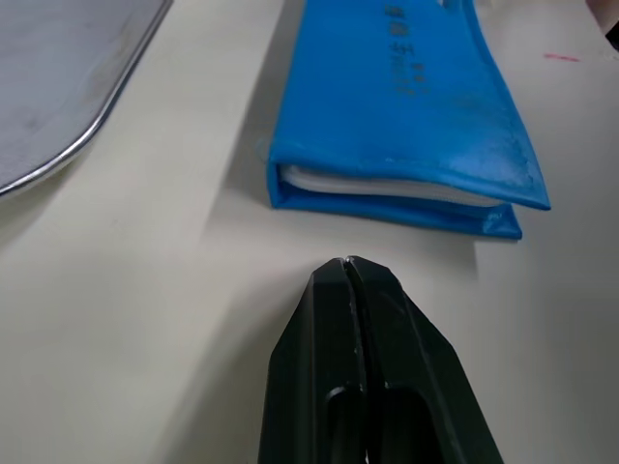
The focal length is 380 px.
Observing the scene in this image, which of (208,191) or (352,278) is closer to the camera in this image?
(352,278)

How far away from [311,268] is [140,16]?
6.23 inches

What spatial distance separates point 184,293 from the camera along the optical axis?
10.2 cm

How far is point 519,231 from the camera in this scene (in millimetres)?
120

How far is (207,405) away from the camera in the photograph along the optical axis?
8.6 centimetres

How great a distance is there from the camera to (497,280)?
11.4cm

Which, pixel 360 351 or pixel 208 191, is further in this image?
pixel 208 191

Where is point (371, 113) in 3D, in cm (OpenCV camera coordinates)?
(1.8, -3.4, 11.1)

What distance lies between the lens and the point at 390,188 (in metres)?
0.102

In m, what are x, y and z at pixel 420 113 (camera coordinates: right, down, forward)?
(0.033, -0.035, 0.115)

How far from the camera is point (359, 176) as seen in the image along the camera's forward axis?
9.8cm

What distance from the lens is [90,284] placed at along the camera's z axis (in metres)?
0.101

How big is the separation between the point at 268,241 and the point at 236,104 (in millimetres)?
67

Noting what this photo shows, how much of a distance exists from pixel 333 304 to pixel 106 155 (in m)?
0.102

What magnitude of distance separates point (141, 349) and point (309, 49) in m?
0.107

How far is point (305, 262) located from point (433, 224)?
0.041 meters

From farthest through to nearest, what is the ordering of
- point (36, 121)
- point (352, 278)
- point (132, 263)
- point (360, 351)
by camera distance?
point (36, 121), point (132, 263), point (352, 278), point (360, 351)

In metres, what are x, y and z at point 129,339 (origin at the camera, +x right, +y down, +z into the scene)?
(-0.045, 0.027, 0.094)

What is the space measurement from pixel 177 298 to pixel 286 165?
0.046m

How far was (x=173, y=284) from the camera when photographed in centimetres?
10.3

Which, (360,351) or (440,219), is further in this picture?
(440,219)

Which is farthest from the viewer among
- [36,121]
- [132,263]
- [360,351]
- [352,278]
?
[36,121]

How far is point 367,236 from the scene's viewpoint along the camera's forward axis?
11.7 centimetres
